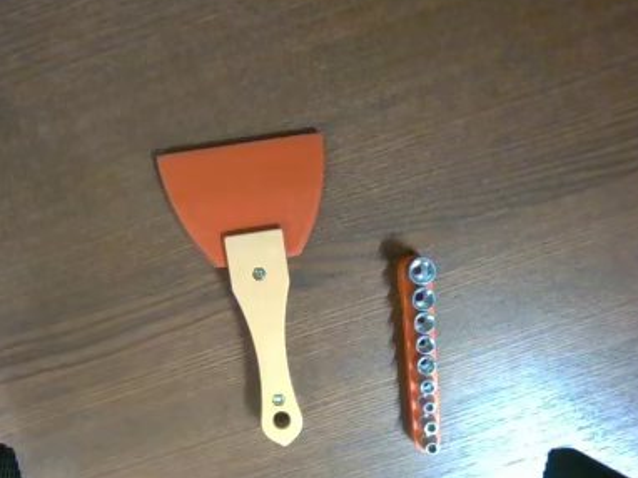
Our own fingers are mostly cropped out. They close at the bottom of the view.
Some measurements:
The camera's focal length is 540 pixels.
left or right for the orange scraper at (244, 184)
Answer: left
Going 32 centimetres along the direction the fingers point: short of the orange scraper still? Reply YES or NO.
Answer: NO
